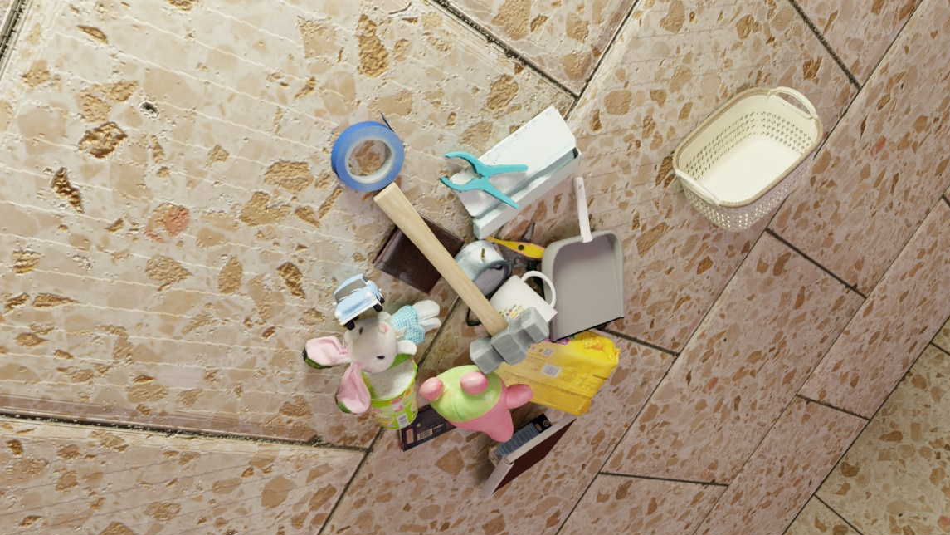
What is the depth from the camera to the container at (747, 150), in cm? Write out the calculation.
Edge pixels: (691, 204), (811, 102)
Physical span across the view ≈ 27.3 cm
Span in the image = sqrt((811 - 691)^2 + (204 - 102)^2) = 157 px
Focal length ≈ 760 px
Depth = focal length * physical span / span in the image = 760 * 27.3 / 157 = 132.2 cm
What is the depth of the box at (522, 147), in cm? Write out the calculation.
Edge pixels: (464, 207), (572, 134)
Physical span across the view ≈ 19.4 cm
Span in the image = sqrt((572 - 464)^2 + (207 - 134)^2) = 130 px
Depth = focal length * physical span / span in the image = 760 * 19.4 / 130 = 113.4 cm
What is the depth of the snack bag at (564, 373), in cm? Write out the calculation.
Edge pixels: (503, 363), (582, 414)
Physical span across the view ≈ 16.2 cm
Span in the image = sqrt((582 - 503)^2 + (414 - 363)^2) = 94 px
Depth = focal length * physical span / span in the image = 760 * 16.2 / 94 = 131.0 cm
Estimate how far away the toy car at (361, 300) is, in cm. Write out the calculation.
Edge pixels: (334, 314), (378, 287)
Physical span across the view ≈ 6.9 cm
Span in the image = sqrt((378 - 334)^2 + (314 - 287)^2) = 52 px
Depth = focal length * physical span / span in the image = 760 * 6.9 / 52 = 100.8 cm
